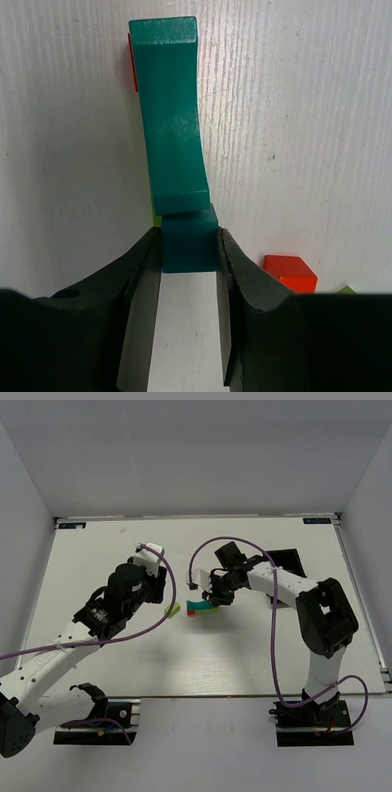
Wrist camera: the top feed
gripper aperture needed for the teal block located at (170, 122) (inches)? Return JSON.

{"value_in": 0.9}

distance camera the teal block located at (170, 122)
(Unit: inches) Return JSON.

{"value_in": 5.3}

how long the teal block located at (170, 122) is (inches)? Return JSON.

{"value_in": 2.9}

